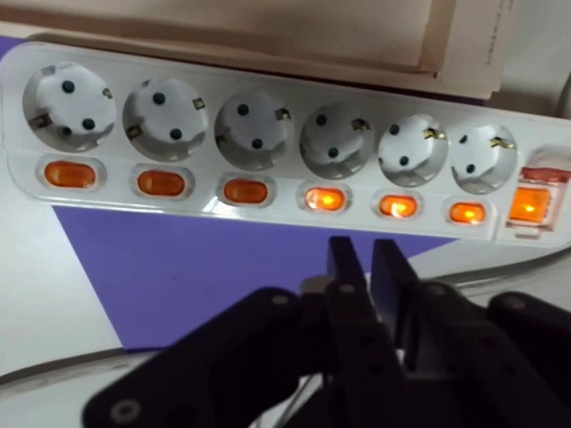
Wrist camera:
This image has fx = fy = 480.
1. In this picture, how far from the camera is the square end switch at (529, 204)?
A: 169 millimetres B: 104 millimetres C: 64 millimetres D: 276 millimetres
D
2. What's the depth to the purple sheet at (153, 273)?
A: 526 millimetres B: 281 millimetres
B
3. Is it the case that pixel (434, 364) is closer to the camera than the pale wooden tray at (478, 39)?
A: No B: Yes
B
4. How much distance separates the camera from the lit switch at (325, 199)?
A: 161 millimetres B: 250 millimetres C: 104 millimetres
B
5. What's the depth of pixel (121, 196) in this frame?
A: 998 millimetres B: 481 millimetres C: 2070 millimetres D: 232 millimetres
D
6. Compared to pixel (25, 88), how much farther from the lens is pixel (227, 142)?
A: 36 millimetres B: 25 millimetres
A
